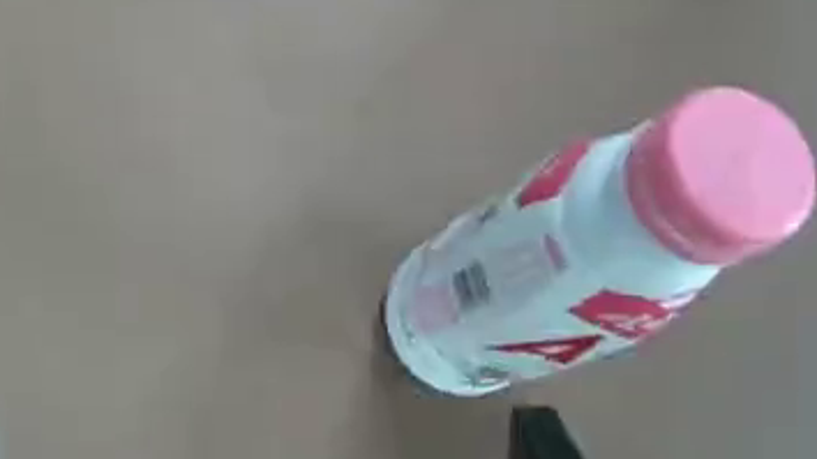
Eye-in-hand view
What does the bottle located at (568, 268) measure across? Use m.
0.06
